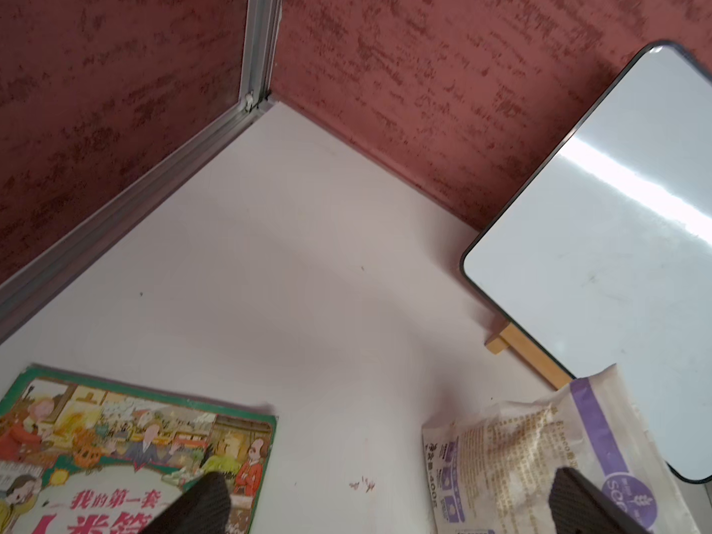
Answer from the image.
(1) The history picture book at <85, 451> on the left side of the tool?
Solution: yep
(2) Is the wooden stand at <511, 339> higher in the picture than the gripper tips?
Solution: yep
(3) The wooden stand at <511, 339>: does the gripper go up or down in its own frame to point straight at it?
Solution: down
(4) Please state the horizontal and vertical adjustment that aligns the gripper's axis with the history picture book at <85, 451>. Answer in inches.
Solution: left 8.7, down 4.6
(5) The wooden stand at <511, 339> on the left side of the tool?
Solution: nope
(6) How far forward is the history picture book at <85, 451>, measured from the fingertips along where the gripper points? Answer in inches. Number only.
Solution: 4.2
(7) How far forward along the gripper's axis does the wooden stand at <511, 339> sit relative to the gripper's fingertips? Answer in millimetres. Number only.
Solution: 295
